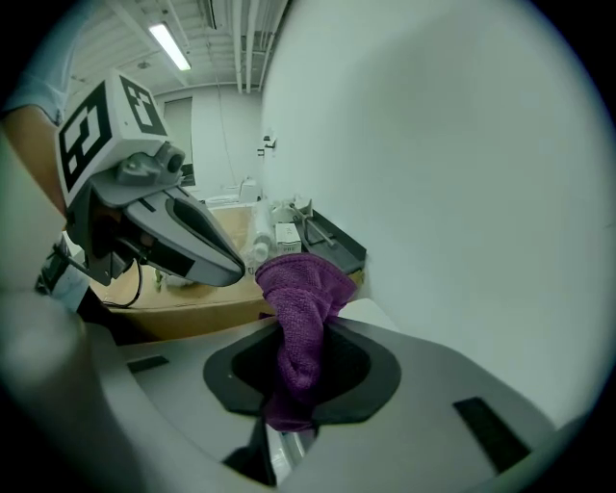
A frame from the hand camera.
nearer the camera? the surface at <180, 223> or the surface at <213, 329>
the surface at <180, 223>
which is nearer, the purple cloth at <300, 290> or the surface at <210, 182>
the purple cloth at <300, 290>
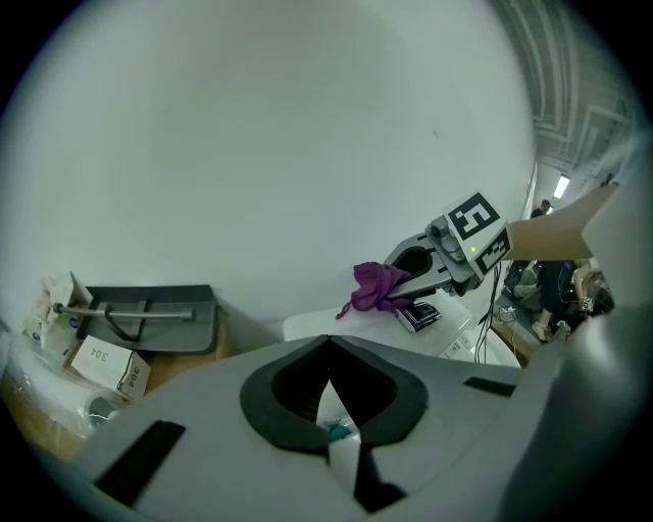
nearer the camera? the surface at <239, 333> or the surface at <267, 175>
the surface at <267, 175>
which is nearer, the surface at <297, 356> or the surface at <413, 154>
the surface at <297, 356>
